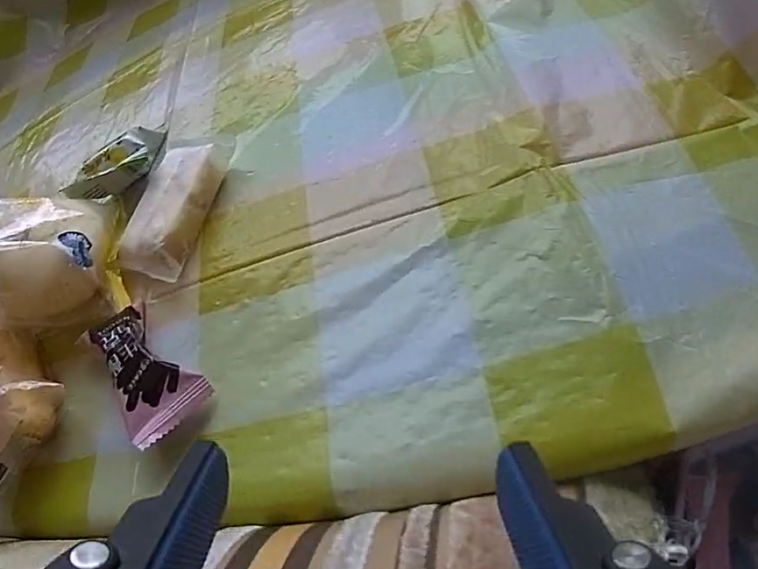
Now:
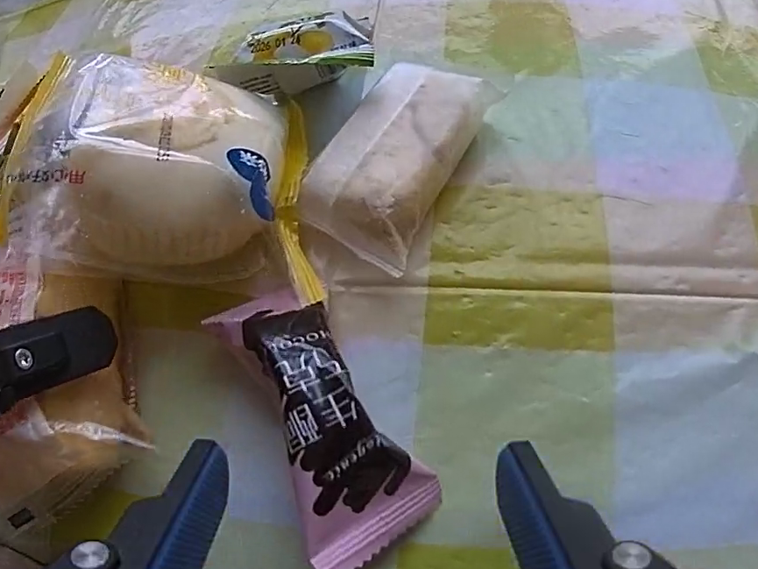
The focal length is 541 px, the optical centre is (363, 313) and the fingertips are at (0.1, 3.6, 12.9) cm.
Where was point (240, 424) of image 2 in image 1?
[107, 396]
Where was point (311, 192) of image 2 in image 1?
[124, 248]
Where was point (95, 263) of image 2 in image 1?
[12, 322]
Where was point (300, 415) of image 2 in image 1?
[114, 362]
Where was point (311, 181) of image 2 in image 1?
[123, 242]
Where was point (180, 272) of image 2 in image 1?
[61, 317]
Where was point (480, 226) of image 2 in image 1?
[229, 235]
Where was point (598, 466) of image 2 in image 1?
[311, 355]
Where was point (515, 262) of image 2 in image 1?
[249, 249]
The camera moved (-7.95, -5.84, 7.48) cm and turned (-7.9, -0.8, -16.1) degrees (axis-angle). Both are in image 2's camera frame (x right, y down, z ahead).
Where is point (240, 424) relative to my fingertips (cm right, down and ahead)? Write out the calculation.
In image 1: (107, 396)
Lens distortion: significant, but it mostly cancels in the depth
Corrected for the turn = (107, 396) rotated by (7.9, 0.8, 16.1) degrees = (114, 249)
Parallax in y = 249 - 424 = -175 px
Pixels from centre = 249 - 313 = -64 px
Depth = (focal length · move down - pixels from centre · move ahead) / parallax = (541 · (-5.84) - (-64) · 7.48) / (-175) = (-3159.44 - (-478.72)) / (-175) = -2680.72 / (-175) = 15.3 cm
Right of the camera ≈ -3.6 cm
Down from the camera ≈ 3.3 cm
Offset = (right, down, depth) - fingertips = (-3.6, 3.3, 15.3) - (0.1, 3.6, 12.9) = (-3.7, -0.3, 2.4) cm
Between the fingers? no
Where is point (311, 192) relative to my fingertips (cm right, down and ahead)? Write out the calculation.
In image 1: (124, 248)
Lens distortion: too large to triangulate
Depth ≈ 16.5 cm
Right of the camera = (x - centre x) · depth / focal length = (311 - 363) · 16.5 / 541 = -1.6 cm
Down from the camera = (y - centre y) · depth / focal length = (192 - 313) · 16.5 / 541 = -3.7 cm
Offset = (right, down, depth) - fingertips = (-1.6, -3.7, 16.5) - (0.1, 3.6, 12.9) = (-1.7, -7.3, 3.6) cm
Between the fingers? no
